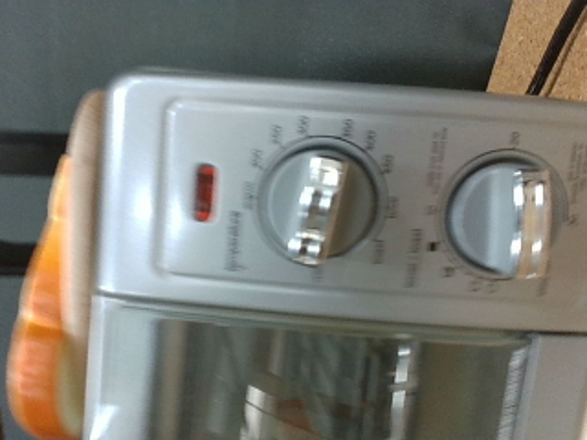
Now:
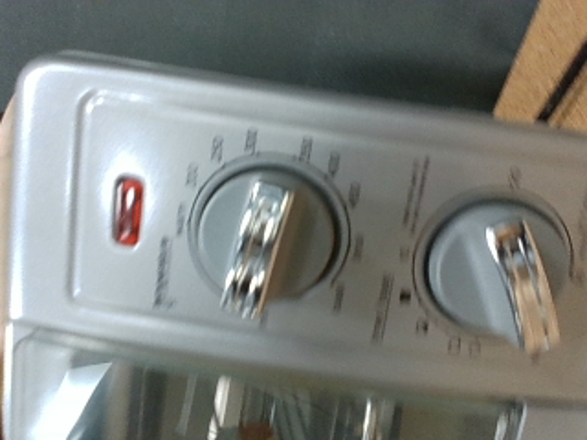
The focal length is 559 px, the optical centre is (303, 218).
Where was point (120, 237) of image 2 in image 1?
[197, 215]
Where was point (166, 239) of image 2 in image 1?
[237, 213]
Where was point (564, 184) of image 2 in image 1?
[555, 145]
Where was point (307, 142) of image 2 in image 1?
[349, 124]
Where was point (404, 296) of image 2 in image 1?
[430, 246]
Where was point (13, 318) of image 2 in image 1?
[105, 292]
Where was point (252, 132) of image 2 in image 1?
[303, 120]
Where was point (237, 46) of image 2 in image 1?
[245, 56]
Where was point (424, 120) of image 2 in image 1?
[441, 101]
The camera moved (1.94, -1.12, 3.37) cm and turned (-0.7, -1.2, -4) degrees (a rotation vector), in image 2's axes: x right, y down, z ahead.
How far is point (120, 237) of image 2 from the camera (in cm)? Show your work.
Same point in image 1: (197, 215)
Lens distortion: small
Without the rotation = (197, 215) rotated by (0.7, 1.2, 4) degrees = (210, 201)
Disparity in x = 210 - 120 = 90 px
Pixels from centre = 210 - 303 = -93 px
Depth = (focal length × move right - pixels from centre × move ahead) / disparity = (559 × 1.94 - (-93) × 3.37) / 90 = (1084.46 - (-313.41)) / 90 = 1397.87 / 90 = 15.5 cm
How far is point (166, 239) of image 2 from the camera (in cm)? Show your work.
Same point in image 1: (237, 213)
Lens distortion: small
Without the rotation = (237, 213) rotated by (0.7, 1.2, 4) degrees = (250, 202)
Disparity in x = 250 - 166 = 84 px
Pixels from centre = 250 - 303 = -53 px
Depth = (focal length × move right - pixels from centre × move ahead) / disparity = (559 × 1.94 - (-53) × 3.37) / 84 = (1084.46 - (-178.61)) / 84 = 1263.07 / 84 = 15.0 cm
